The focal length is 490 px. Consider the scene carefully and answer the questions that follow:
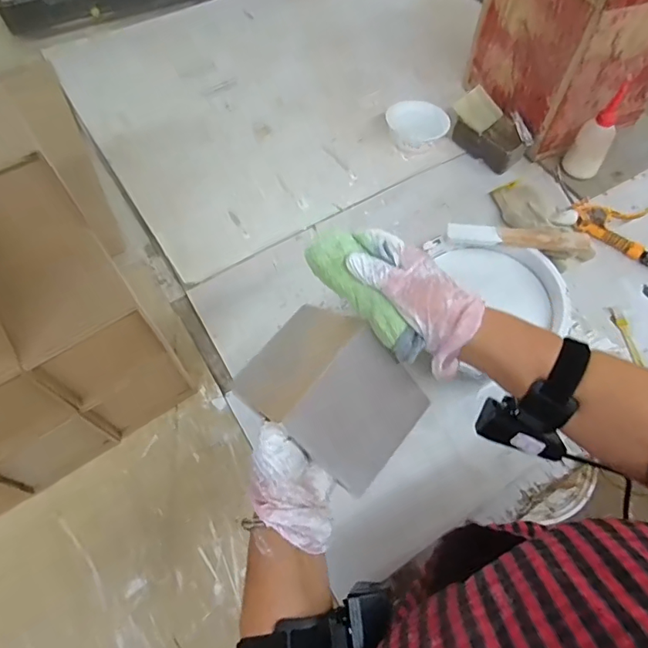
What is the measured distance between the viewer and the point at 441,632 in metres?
0.278

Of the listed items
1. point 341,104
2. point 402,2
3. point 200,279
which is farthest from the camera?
point 402,2

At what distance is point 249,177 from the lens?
0.860m

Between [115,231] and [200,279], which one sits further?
[115,231]

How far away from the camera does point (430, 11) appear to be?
1.065 metres

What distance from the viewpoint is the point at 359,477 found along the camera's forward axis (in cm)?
41.8

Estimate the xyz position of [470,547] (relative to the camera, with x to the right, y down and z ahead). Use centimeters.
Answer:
(12.3, 18.5, 40.6)

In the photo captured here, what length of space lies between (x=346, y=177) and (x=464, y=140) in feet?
0.769

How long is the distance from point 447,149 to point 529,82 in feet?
0.573

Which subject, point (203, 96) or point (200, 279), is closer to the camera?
point (200, 279)

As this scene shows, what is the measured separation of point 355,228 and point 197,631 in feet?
1.934

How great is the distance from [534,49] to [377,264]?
2.138 feet

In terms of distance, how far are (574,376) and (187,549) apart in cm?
47.2

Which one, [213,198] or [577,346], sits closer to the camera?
[577,346]

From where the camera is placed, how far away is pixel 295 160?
875 mm

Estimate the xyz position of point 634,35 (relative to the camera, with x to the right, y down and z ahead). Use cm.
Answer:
(47.4, -44.2, 69.8)

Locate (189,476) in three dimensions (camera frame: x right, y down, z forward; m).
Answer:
(-0.164, 0.187, 0.627)

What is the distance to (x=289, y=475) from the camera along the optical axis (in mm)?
378

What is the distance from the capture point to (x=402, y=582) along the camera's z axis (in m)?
0.553

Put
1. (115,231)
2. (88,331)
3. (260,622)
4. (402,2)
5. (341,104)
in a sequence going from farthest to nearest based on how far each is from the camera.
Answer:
(402,2) > (341,104) > (115,231) > (88,331) > (260,622)

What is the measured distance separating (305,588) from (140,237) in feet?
2.099

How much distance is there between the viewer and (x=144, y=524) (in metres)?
0.603

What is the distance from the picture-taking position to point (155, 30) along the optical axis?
1.058m
